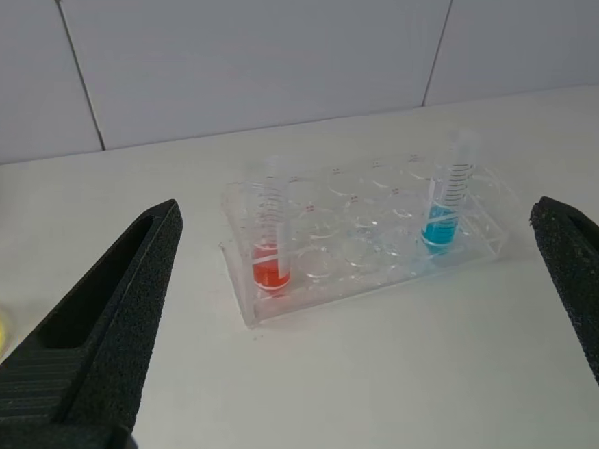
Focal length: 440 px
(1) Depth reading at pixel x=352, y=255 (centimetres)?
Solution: Pixel x=352, y=255 has a depth from the camera of 40 cm.
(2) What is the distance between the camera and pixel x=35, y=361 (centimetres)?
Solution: Relative to the camera, pixel x=35, y=361 sits at a depth of 7 cm.
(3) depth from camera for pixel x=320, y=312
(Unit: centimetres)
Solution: Looking through the camera, pixel x=320, y=312 is about 36 cm away.
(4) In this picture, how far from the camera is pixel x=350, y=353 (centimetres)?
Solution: Along the camera's viewing axis, pixel x=350, y=353 is 34 cm out.
